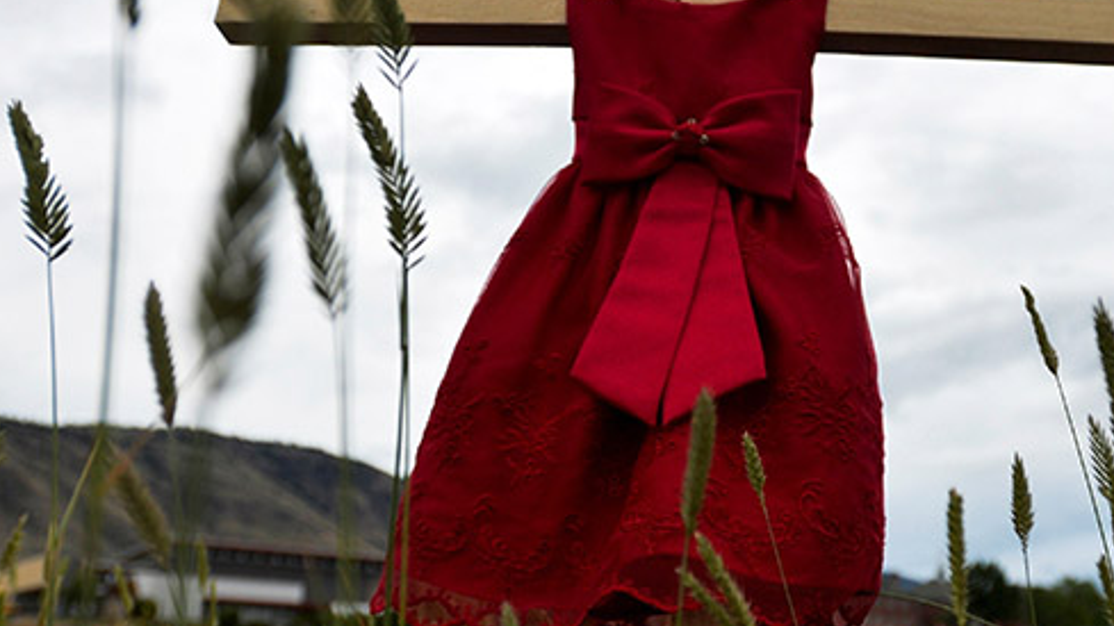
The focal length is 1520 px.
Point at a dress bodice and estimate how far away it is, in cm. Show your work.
Location: (693, 44)
Endpoints: (568, 39), (818, 48)
Size in the image = sqrt((818 - 568)**2 + (48 - 39)**2) = 250 px
Physical size ~ 21.5 cm
Depth = focal length * physical size / size in the image = 1520 * 21.5 / 250 = 130.7 cm
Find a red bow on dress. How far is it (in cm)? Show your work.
Location: (680, 244)
Endpoints: (657, 422), (711, 108)
Size in the image = sqrt((711 - 657)**2 + (422 - 108)**2) = 319 px
Physical size ~ 25.7 cm
Depth = focal length * physical size / size in the image = 1520 * 25.7 / 319 = 122.5 cm
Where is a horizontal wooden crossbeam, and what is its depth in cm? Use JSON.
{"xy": [844, 28], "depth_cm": 131.8}
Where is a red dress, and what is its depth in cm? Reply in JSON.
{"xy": [650, 338], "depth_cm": 118.0}
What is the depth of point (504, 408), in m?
1.222
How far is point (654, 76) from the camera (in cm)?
129.5
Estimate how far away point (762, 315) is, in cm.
122.5
